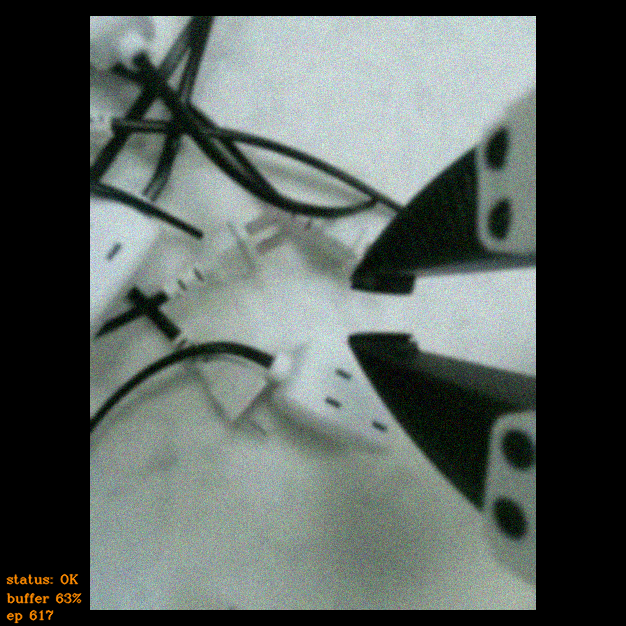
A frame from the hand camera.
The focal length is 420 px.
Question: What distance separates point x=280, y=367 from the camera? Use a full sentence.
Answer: The depth of point x=280, y=367 is 0.162 meters.

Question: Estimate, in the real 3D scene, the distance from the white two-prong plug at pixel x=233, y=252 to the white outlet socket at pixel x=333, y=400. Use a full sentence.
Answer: The estimated distance from the white outlet socket at pixel x=333, y=400 to the white two-prong plug at pixel x=233, y=252 is 0.071 meters.

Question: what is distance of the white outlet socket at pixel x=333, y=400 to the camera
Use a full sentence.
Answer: Seen from the camera, the white outlet socket at pixel x=333, y=400 lies at a depth of 0.158 meters.

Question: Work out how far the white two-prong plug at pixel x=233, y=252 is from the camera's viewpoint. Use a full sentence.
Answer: From the lens, the white two-prong plug at pixel x=233, y=252 is about 0.171 meters away.

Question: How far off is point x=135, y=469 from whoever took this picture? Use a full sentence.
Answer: In this image, the depth of point x=135, y=469 is roughly 0.163 meters.

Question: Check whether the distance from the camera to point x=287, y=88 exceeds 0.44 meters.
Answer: No

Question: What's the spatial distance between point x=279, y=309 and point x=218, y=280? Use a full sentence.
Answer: The Euclidean distance from point x=279, y=309 to point x=218, y=280 measures 0.027 meters.

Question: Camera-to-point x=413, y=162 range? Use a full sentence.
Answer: The camera is separated from point x=413, y=162 by 0.190 meters.

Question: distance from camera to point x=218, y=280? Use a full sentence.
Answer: The distance from the camera to point x=218, y=280 is 0.170 meters.

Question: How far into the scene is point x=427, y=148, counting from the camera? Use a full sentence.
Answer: The depth of point x=427, y=148 is 0.191 meters.

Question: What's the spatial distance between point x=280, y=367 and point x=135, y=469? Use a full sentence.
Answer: Point x=280, y=367 and point x=135, y=469 sit about 0.069 meters from each other.

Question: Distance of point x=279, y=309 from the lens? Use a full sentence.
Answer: The z-distance from the camera to point x=279, y=309 is 0.176 meters.

